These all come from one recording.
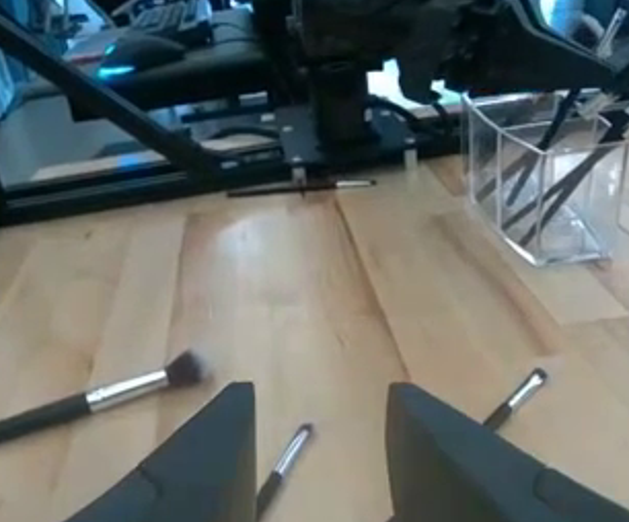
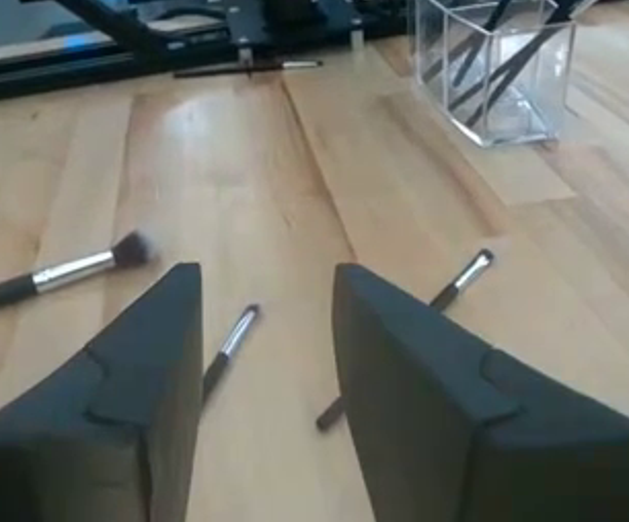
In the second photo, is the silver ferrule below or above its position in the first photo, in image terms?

above

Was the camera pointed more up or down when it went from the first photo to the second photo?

down

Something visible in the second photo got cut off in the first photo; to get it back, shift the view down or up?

down

